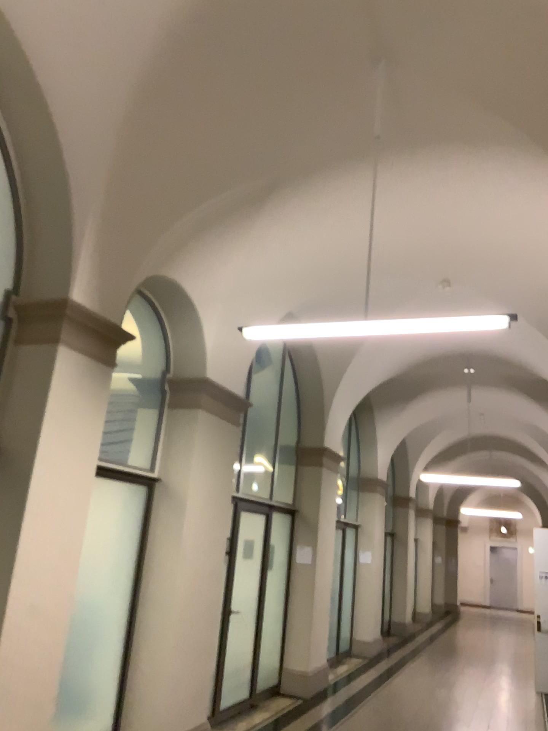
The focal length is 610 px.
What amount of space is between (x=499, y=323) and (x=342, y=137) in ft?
6.67

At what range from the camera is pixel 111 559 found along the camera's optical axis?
466 centimetres

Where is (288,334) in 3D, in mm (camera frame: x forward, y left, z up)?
(3691, -92, 142)

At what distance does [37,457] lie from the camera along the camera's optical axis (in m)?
3.47

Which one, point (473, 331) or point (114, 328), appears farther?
point (114, 328)

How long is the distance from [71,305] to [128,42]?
1522 millimetres

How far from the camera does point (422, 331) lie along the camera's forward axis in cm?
333

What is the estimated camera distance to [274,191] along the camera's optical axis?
484cm

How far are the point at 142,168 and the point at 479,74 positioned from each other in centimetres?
218

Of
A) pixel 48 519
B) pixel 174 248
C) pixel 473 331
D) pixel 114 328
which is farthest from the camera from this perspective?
pixel 174 248

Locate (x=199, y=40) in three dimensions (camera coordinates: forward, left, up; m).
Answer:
(3.51, 0.42, 1.82)

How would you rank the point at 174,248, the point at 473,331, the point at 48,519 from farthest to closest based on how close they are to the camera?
the point at 174,248
the point at 48,519
the point at 473,331

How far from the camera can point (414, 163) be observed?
15.6 ft

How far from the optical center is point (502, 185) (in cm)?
461

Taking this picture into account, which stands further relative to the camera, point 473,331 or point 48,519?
point 48,519

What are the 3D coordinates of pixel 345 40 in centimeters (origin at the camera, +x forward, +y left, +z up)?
(368, -44, 191)

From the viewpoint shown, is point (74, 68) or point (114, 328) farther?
point (114, 328)

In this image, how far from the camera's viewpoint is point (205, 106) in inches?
153

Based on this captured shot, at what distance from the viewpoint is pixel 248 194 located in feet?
15.6

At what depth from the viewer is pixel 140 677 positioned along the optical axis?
15.4ft

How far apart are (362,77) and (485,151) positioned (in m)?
1.10

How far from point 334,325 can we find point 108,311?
4.88 feet

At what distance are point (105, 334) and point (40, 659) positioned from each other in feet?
6.27
